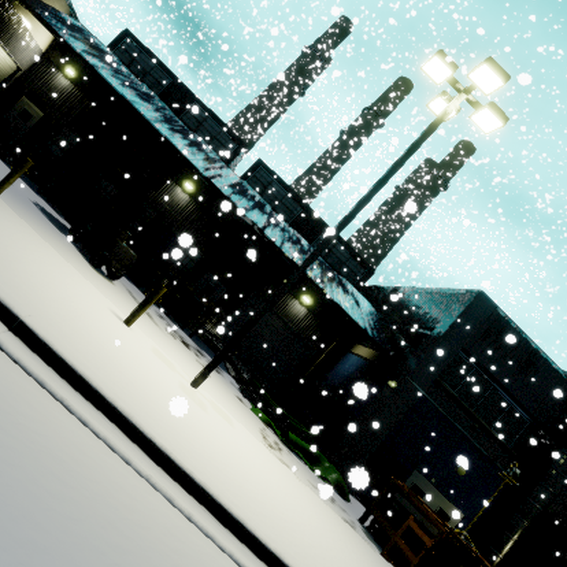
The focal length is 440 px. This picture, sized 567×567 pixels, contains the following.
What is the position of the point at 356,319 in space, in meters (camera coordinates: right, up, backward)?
(3.26, -1.61, -20.86)

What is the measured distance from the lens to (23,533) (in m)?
2.83

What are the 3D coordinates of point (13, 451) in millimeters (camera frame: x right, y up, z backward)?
(-2180, -1341, -3390)

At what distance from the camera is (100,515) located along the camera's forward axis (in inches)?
145

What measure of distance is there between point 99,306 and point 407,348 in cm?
1650

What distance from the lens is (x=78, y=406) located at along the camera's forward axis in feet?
15.7

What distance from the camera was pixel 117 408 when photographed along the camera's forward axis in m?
5.16

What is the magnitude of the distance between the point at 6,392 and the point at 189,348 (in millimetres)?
12162

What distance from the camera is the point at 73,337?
5880 millimetres

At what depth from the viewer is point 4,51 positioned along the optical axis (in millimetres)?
20571

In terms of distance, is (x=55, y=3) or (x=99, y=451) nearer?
(x=99, y=451)

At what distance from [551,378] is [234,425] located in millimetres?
16901

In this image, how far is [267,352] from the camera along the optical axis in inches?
1025

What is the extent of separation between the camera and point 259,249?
25.6 metres

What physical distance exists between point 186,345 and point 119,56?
21.2 meters

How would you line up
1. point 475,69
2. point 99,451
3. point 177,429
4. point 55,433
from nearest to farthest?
point 55,433 → point 99,451 → point 177,429 → point 475,69

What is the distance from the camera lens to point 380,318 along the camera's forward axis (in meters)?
26.7

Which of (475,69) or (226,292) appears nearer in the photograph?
(475,69)

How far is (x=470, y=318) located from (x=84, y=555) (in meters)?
19.3

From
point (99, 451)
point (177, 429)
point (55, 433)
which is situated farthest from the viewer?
point (177, 429)

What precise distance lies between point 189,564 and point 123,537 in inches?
34.6

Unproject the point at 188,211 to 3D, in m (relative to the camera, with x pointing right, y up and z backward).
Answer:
(-5.58, 4.19, -24.64)
